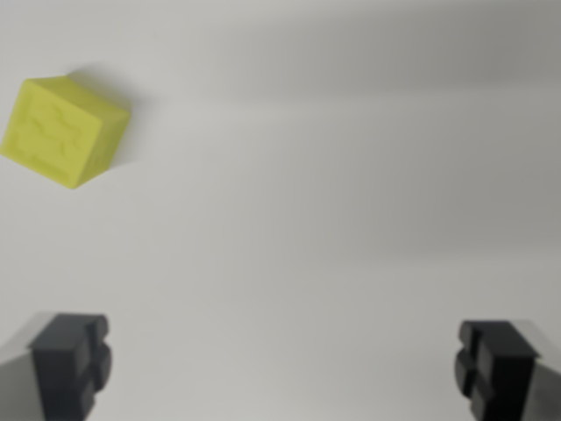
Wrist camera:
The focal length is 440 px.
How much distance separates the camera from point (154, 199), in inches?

13.9 in

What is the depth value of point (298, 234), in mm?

356 mm

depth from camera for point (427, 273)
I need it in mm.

363 mm

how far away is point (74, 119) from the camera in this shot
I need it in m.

0.282 m

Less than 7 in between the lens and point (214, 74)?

no

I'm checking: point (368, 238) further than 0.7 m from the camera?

no

